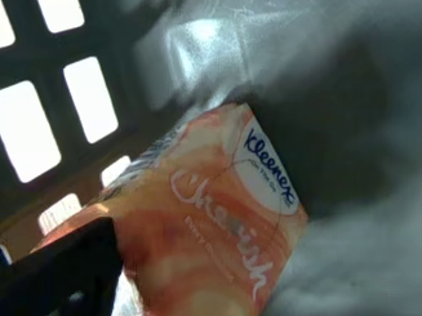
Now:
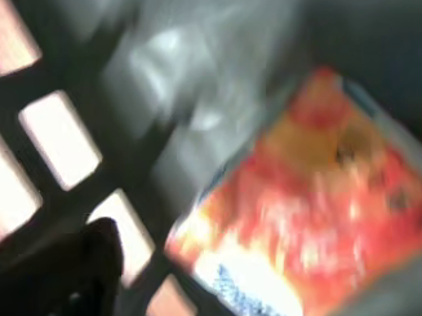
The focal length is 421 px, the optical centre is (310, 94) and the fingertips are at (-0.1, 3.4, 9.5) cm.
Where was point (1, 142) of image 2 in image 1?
[39, 99]
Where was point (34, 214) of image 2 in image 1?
[58, 164]
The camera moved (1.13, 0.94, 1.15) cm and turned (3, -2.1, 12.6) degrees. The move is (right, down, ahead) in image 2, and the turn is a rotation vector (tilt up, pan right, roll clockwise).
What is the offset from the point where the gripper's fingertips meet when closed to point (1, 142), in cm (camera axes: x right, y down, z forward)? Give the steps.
Same point in image 1: (39, 99)
Lens distortion: small
Without the rotation = (39, 99) rotated by (-3, 2.1, -12.6) degrees = (69, 177)
Disparity in x = 69 - 1 = 68 px
Pixels from centre = 69 - 310 = -241 px
Depth = (focal length * move right - pixels from centre * move ahead) / disparity = (421 * 1.13 - (-241) * 1.15) / 68 = (475.73 - (-277.15)) / 68 = 752.88 / 68 = 11.1 cm
Right of the camera: about -8.3 cm
Down from the camera: about 1.3 cm
Offset = (right, down, depth) - fingertips = (-8.3, 1.3, 11.1) - (-0.1, 3.4, 9.5) = (-8.2, -2.1, 1.6) cm
Between the fingers? no
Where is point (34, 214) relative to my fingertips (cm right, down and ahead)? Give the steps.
Same point in image 1: (58, 164)
Lens distortion: small
Without the rotation = (58, 164) rotated by (-3, 2.1, -12.6) degrees = (99, 237)
Disparity in x = 99 - 34 = 65 px
Pixels from centre = 99 - 310 = -211 px
Depth = (focal length * move right - pixels from centre * move ahead) / disparity = (421 * 1.13 - (-211) * 1.15) / 65 = (475.73 - (-242.65)) / 65 = 718.38 / 65 = 11.1 cm
Right of the camera = (x - centre x) * depth / focal length = (34 - 310) * 11.1 / 421 = -7.3 cm
Down from the camera = (y - centre y) * depth / focal length = (214 - 94) * 11.1 / 421 = 3.2 cm
Offset = (right, down, depth) - fingertips = (-7.3, 3.2, 11.1) - (-0.1, 3.4, 9.5) = (-7.2, -0.2, 1.6) cm
Between the fingers? no
